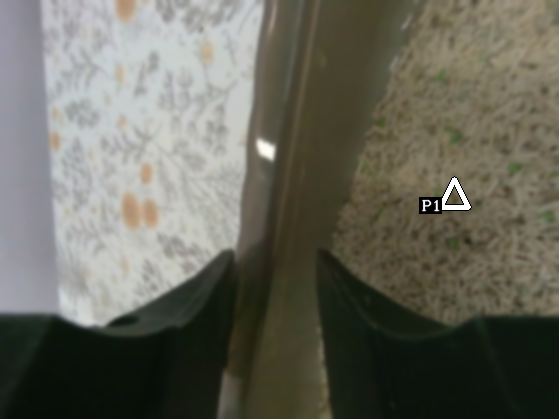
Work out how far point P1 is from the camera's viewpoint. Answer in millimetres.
139 millimetres
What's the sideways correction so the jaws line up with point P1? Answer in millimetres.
right: 73 millimetres
